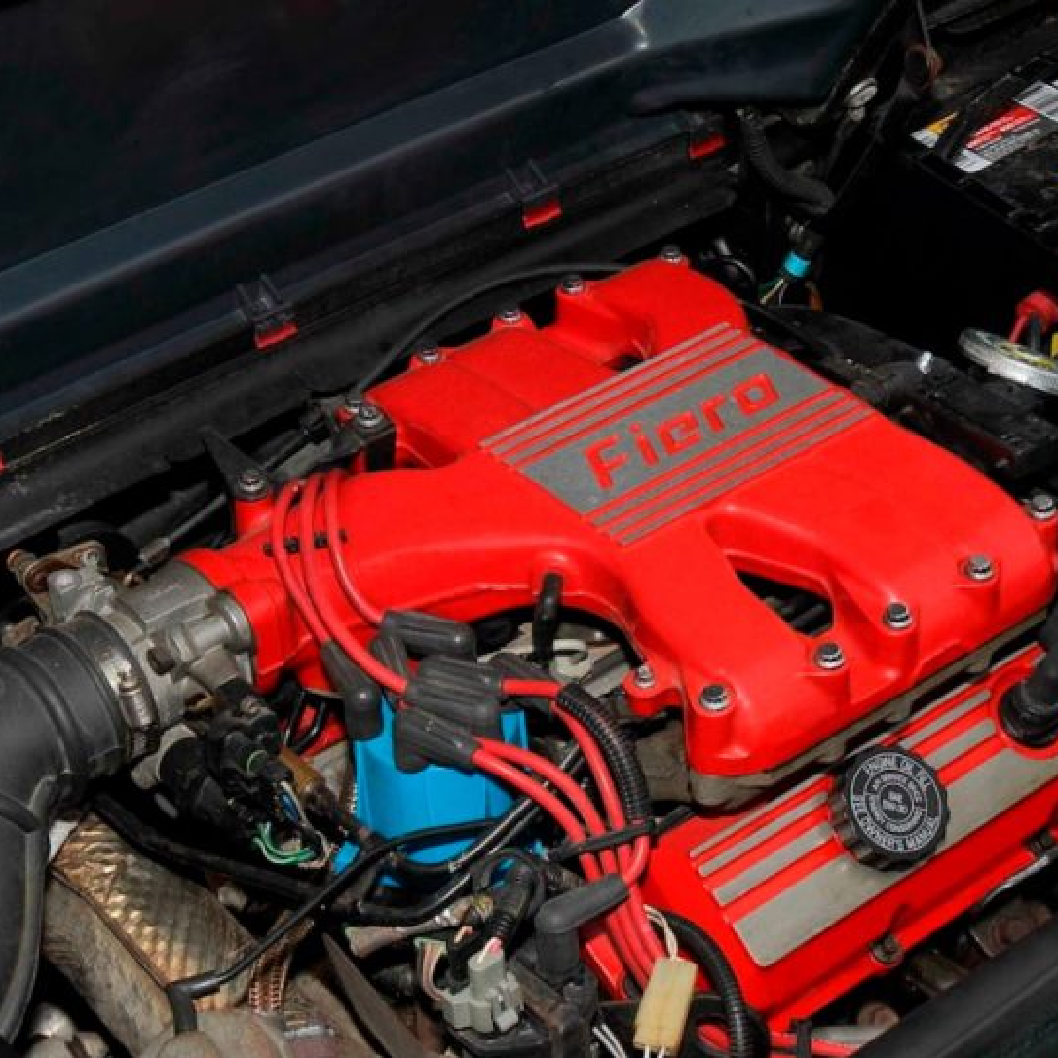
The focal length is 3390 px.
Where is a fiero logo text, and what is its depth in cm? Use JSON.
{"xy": [677, 431], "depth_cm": 192.3}
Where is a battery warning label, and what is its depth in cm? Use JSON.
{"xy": [1055, 102], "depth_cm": 222.2}
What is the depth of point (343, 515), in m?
1.89
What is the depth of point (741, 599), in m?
1.85
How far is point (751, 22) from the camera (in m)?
2.04
